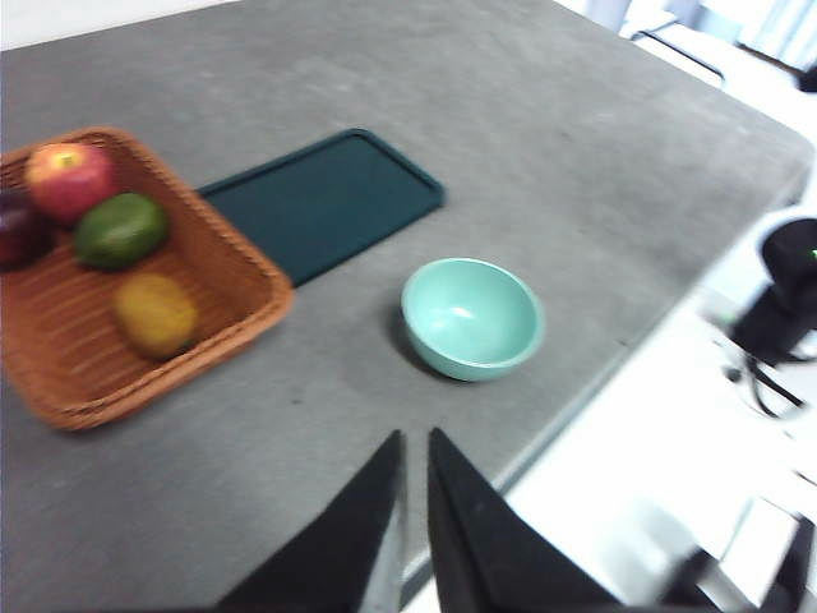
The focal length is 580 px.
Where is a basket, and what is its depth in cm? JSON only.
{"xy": [244, 287], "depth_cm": 48.5}
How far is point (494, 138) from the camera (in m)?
0.772
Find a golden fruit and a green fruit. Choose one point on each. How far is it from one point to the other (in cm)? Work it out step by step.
Golden fruit: pixel (157, 316), depth: about 43.6 cm
Green fruit: pixel (121, 229), depth: about 48.5 cm
Offset in the image plane: about 8.8 cm
Depth offset = 48.5 - 43.6 = 4.9 cm
Straight-line distance = sqrt(offset in the image plane^2 + depth offset^2) = sqrt(8.8^2 + 4.9^2) = 10.1 cm
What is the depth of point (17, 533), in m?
0.376
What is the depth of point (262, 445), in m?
0.442
